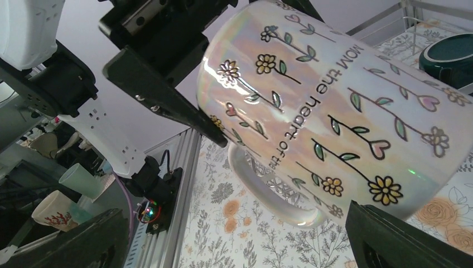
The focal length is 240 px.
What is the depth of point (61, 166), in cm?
302.9
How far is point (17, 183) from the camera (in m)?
2.868
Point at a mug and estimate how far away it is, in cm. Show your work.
Pixel: (346, 111)
Endpoints: (204, 54), (447, 182)
Span in the image = √((447 - 204)² + (182 - 54)²) = 275 px
True span ≈ 11.6 cm
Distance = focal length × true span / span in the image = 240 × 11.6 / 275 = 10.1 cm
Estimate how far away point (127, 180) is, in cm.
55.1
